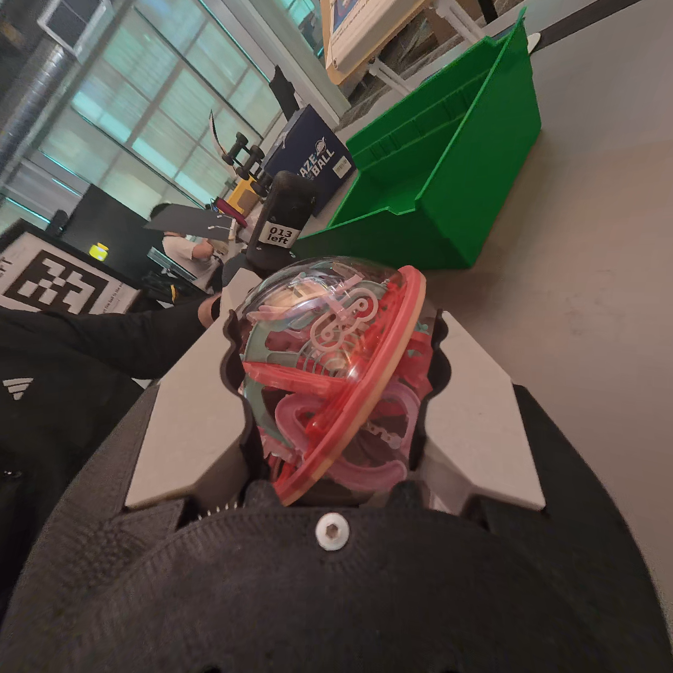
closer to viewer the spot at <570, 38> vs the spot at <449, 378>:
the spot at <449, 378>
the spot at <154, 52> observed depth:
394.7 cm
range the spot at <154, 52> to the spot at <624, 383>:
613.7 cm
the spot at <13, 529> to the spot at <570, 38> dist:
81.6 cm
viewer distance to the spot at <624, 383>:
15.8 cm
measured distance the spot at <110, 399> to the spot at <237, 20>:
610.7 cm
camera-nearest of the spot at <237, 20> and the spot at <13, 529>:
the spot at <13, 529>
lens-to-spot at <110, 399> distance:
39.1 cm
